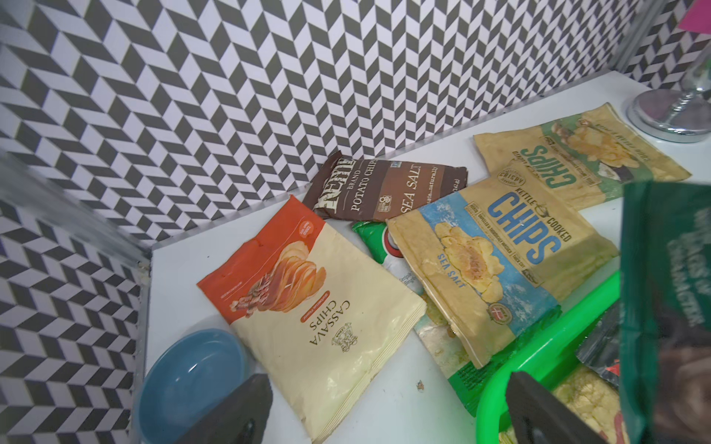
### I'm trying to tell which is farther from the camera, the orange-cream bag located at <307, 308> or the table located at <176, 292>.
The table

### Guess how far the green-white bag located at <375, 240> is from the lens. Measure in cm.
37 cm

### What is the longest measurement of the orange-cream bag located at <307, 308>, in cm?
26 cm

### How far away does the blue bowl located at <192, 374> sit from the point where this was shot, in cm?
32 cm

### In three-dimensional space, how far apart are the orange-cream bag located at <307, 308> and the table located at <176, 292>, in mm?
250 mm

